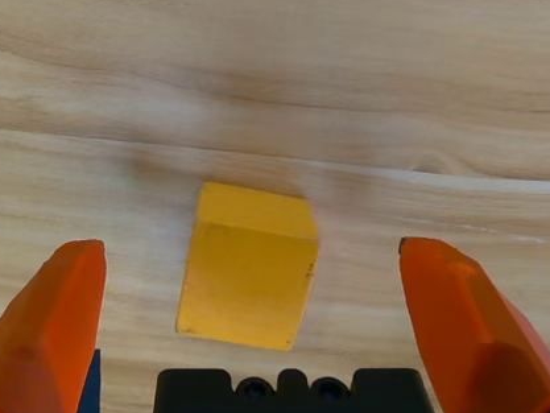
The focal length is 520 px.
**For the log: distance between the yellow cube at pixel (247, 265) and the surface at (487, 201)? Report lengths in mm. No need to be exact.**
approximately 97 millimeters

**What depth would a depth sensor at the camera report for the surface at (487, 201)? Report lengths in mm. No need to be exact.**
approximately 196 millimeters

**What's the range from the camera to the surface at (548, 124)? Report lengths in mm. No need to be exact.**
approximately 188 millimeters

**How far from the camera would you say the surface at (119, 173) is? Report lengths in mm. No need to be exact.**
approximately 182 millimeters

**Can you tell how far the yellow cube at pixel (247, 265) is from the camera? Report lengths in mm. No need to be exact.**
approximately 155 millimeters

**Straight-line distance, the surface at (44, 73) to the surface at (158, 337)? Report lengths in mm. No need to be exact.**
approximately 109 millimeters

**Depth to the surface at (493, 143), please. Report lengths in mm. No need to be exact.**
approximately 189 millimeters

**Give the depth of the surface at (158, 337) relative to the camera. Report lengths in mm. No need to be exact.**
approximately 205 millimeters

